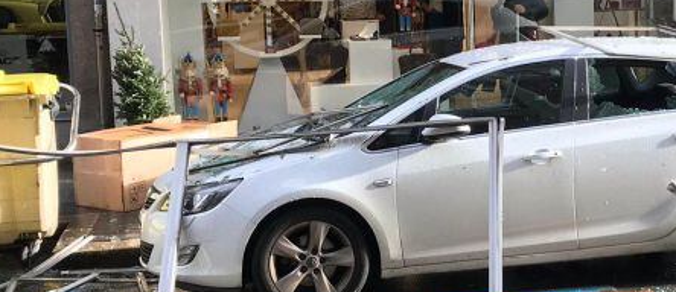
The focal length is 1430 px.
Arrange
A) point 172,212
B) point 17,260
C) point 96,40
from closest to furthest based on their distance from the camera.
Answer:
point 172,212 → point 17,260 → point 96,40

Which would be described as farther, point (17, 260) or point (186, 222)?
point (17, 260)

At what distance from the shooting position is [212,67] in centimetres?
1483

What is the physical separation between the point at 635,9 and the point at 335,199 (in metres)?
7.92

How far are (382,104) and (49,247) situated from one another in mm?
3008

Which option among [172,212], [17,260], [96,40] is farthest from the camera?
[96,40]

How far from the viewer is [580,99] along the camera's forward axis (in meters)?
8.57

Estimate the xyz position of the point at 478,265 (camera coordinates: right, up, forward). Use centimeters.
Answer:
(83, -71, 844)

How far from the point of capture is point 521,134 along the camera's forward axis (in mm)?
8408

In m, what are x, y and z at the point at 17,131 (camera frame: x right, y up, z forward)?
(-2.19, 0.10, 10.30)

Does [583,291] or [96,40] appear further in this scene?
[96,40]

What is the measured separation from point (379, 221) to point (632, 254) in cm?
196

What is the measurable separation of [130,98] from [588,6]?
4903 mm

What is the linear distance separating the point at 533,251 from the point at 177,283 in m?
2.07

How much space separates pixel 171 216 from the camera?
7917mm

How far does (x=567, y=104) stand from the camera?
8.57 meters

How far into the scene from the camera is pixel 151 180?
467 inches

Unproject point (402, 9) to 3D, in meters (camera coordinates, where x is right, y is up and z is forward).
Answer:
(0.67, 1.41, 14.91)

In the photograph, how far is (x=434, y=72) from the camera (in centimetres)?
910

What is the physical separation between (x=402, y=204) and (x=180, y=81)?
6861 mm

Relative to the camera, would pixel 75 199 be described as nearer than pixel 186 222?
No

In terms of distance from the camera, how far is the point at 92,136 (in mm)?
12067

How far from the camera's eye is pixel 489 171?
8160 mm
